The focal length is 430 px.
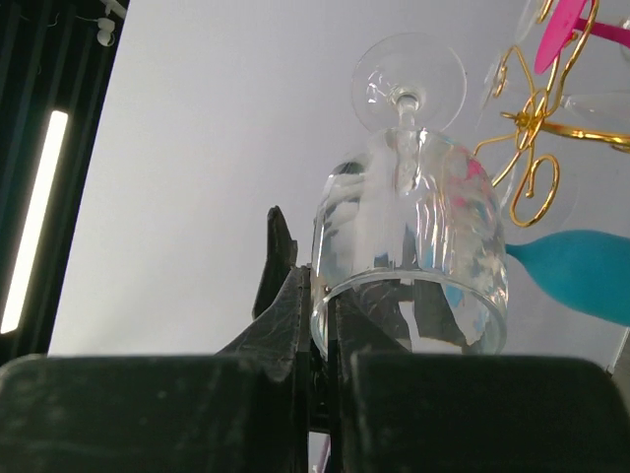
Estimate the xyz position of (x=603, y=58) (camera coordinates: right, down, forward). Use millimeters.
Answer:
(465, -286, 662)

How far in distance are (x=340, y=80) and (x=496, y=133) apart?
0.897ft

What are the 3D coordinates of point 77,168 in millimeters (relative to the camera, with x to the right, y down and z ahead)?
(-1309, -372, 2384)

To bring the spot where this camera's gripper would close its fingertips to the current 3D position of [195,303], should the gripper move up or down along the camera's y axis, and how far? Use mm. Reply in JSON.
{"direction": "down", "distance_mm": 101}

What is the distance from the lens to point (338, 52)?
0.702 meters

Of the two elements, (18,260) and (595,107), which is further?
(18,260)

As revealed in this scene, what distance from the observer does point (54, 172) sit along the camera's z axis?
88.47 inches

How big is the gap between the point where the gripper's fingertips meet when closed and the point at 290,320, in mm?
50

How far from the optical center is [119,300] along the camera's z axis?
2.567 feet

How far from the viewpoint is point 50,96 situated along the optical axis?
2096 millimetres

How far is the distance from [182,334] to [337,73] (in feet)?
1.741

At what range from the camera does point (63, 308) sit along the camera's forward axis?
79.4 cm

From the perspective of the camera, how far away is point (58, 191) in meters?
2.317

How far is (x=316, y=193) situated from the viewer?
2.388 ft

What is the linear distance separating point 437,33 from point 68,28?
79.36 inches

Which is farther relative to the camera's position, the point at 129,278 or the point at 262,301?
the point at 129,278

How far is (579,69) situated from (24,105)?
7.292 ft

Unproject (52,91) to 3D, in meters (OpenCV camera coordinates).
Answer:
(-1.267, -0.703, 2.090)

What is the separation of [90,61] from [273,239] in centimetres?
248.0

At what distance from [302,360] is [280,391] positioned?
0.107 ft

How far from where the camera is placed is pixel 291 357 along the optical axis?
79mm

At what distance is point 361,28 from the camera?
0.695 m

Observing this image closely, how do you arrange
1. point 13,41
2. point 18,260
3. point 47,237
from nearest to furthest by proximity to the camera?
point 13,41 → point 18,260 → point 47,237

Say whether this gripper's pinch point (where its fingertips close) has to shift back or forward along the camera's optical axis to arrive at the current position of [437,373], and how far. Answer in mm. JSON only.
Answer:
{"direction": "back", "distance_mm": 116}

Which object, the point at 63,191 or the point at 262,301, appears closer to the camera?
the point at 262,301

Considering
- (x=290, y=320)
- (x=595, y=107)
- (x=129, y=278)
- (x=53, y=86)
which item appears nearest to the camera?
(x=290, y=320)

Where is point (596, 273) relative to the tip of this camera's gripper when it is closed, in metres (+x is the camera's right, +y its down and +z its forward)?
(0.238, 0.014, 0.203)
